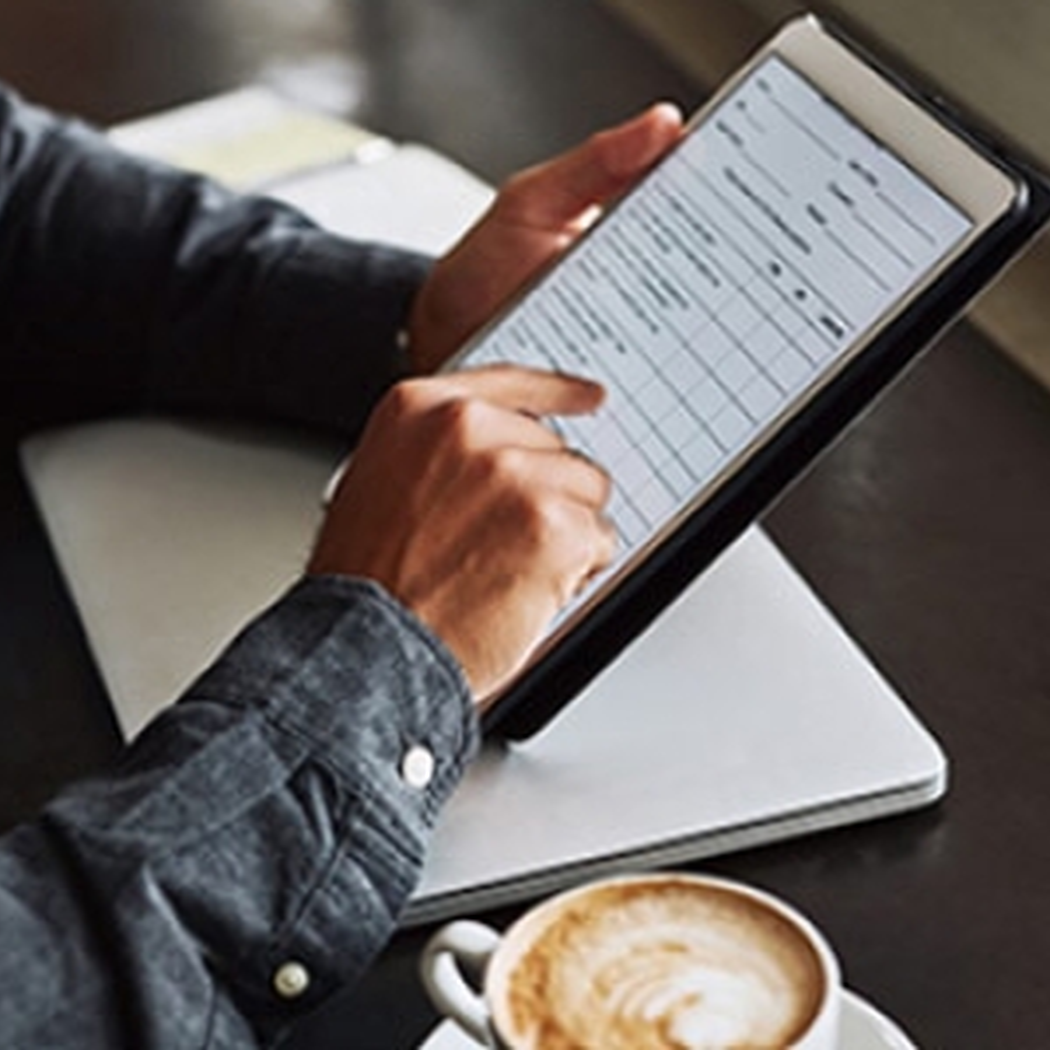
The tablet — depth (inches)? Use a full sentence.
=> By my estimate, the tablet is 45.4 inches from the camera.
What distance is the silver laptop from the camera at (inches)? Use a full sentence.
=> The silver laptop lies at roughly 44.7 inches from the camera.
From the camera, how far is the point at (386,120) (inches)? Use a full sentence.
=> The range from the camera to the point at (386,120) is 62.9 inches.
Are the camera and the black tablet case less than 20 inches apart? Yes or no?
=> No
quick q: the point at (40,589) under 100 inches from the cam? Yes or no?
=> Yes
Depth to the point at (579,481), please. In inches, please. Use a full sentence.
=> Looking through the camera, the point at (579,481) is about 45.0 inches away.
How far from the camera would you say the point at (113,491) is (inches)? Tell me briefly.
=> The point at (113,491) sits 51.7 inches from the camera.
